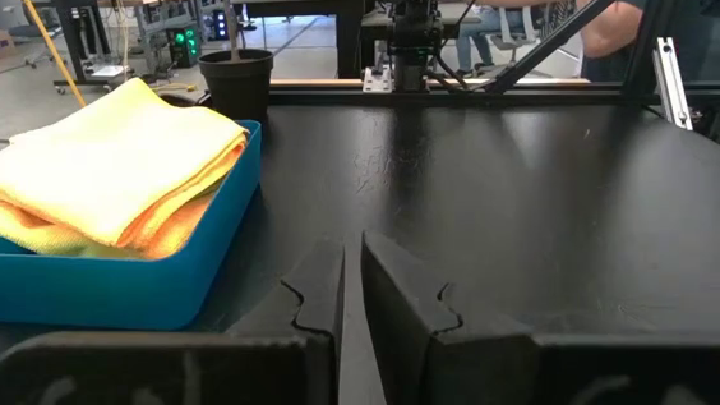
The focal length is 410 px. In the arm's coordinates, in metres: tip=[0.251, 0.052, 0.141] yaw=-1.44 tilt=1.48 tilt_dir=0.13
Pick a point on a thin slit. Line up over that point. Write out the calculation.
Thin slit: pixel (352, 297)
Going straight down, the gripper lands: below the image
Offset right in the image ≈ 0.011 m
Offset up in the image ≈ 0.152 m
Image right, in the arm's axes = (cos(yaw), sin(yaw)) = (cos(-1.44), sin(-1.44)) = (0.130, -0.991)
Image up, in the arm's axes = (-sin(yaw), cos(yaw)) = (0.991, 0.130)
Move = offset right * image right + offset up * image up = 0.011 * (0.130, -0.991) + 0.152 * (0.991, 0.130) = (0.152, 0.009) m
Goal = tip + move = (0.251, 0.052) + (0.152, 0.009) = (0.403, 0.061) m
Length of the move = sqrt(0.152^2 + 0.009^2) = 0.152 m
Lined up before the move (within 0.02 m)? 0.152 >= 0.02, so no
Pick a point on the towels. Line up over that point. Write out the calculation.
Towels: pixel (112, 155)
Going straight down, the gripper lands: below the image
Offset right in the image ≈ -0.185 m
Offset up in the image ≈ 0.233 m
Image right, in the arm's axes = (cos(yaw), sin(yaw)) = (cos(-1.44), sin(-1.44)) = (0.130, -0.991)
Image up, in the arm's axes = (-sin(yaw), cos(yaw)) = (0.991, 0.130)
Move = offset right * image right + offset up * image up = -0.185 * (0.130, -0.991) + 0.233 * (0.991, 0.130) = (0.207, 0.214) m
Goal = tip + move = (0.251, 0.052) + (0.207, 0.214) = (0.458, 0.266) m
Length of the move = sqrt(0.207^2 + 0.214^2) = 0.298 m
Lined up before the move (within 0.02 m)? 0.298 >= 0.02, so no
